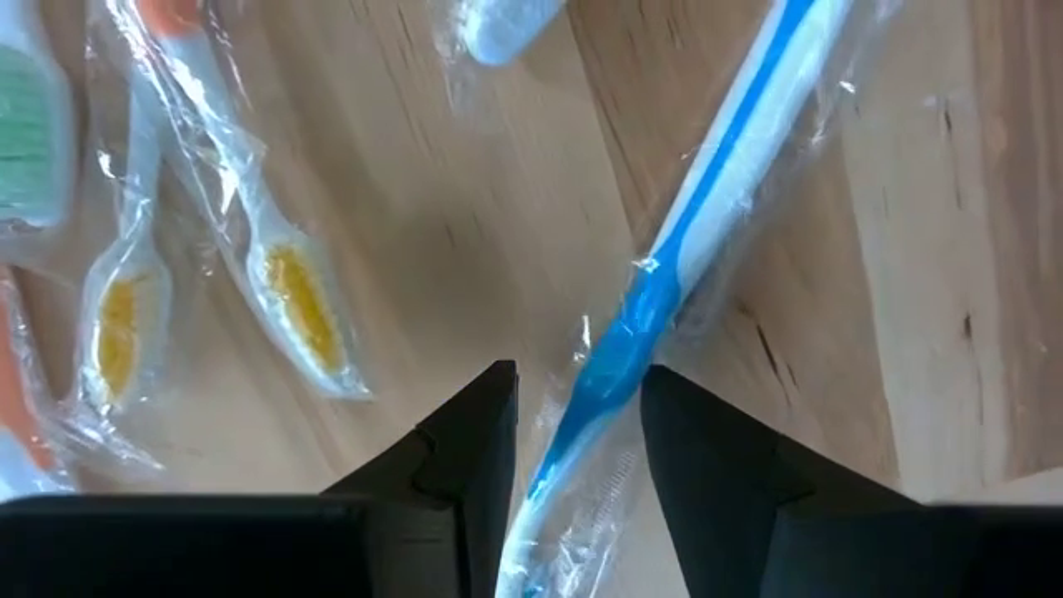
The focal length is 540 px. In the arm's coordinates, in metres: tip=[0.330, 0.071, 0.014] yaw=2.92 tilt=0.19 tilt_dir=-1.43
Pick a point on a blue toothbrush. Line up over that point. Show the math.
Blue toothbrush: at (784, 63)
Going straight down, the gripper lands at: (584, 391)
Error right in the image ≈ 0.036 m
Error up in the image ≈ 0.063 m
Image right, in the arm's axes = (cos(yaw), sin(yaw)) = (cos(2.92), sin(2.92)) = (-0.976, 0.220)
Image up, in the arm's axes = (-sin(yaw), cos(yaw)) = (-0.220, -0.976)
Move = error right * image right + error up * image up = 0.036 * (-0.976, 0.220) + 0.063 * (-0.220, -0.976) = (-0.049, -0.054) m
New position = tip + move = (0.330, 0.071) + (-0.049, -0.054) = (0.281, 0.017) m
Distance to move = sqrt((-0.049)^2 + (-0.054)^2) = 0.073 m
Lined up to begin with (within 0.02 m)? 0.073 >= 0.02, so no
